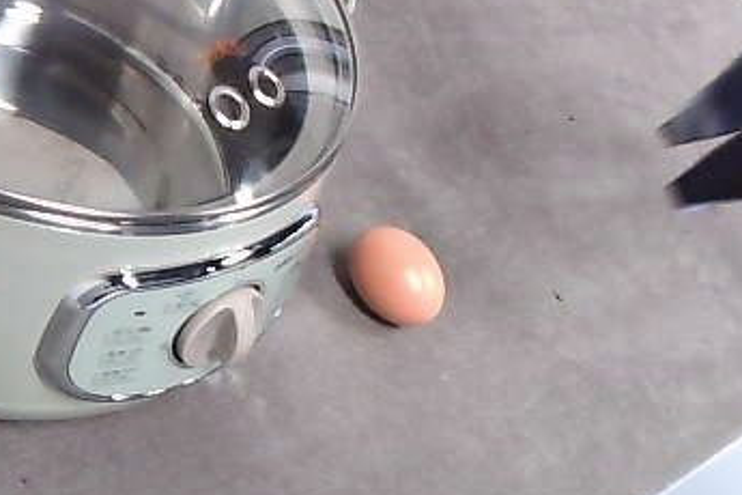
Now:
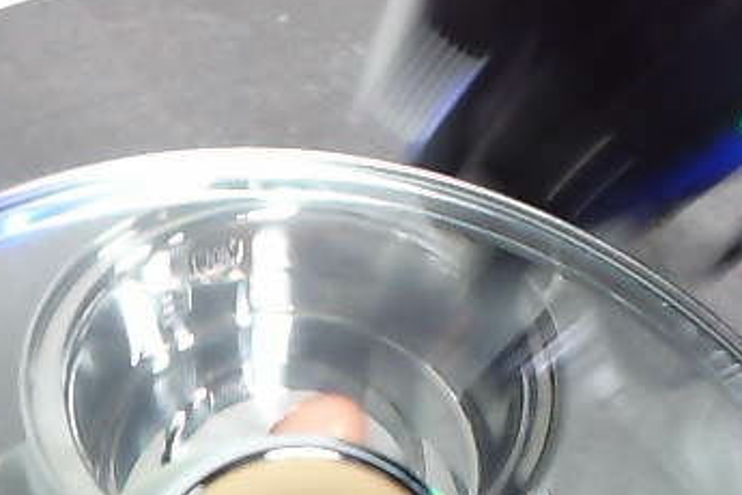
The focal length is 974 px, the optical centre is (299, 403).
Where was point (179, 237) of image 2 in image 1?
out of view
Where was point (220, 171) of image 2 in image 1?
out of view
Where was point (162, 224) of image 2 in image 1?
out of view
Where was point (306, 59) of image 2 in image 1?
out of view
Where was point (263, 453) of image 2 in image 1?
out of view
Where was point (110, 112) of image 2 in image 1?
out of view
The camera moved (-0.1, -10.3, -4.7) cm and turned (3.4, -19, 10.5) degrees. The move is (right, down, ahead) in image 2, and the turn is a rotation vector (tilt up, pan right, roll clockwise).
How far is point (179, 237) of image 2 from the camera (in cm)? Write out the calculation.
Match in image 1: out of view, so can't triangulate
Depth ≈ 20.3 cm
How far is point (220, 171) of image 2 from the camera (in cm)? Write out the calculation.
Match in image 1: out of view, so can't triangulate
Depth ≈ 19.9 cm
